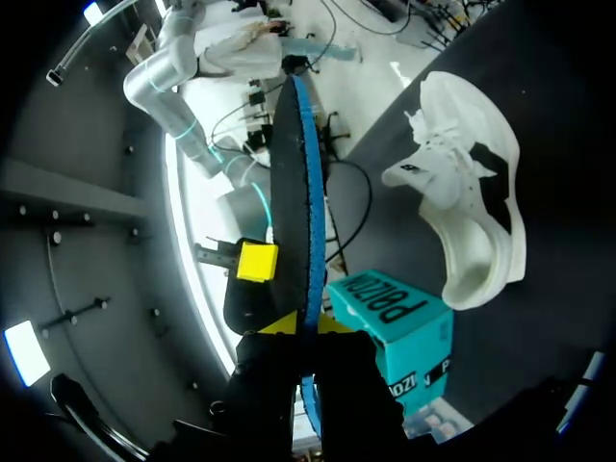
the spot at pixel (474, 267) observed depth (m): 0.18
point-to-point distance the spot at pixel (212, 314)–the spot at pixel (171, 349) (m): 1.03
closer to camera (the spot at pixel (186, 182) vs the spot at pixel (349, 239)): spot at pixel (349, 239)
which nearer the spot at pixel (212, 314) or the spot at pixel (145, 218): spot at pixel (145, 218)
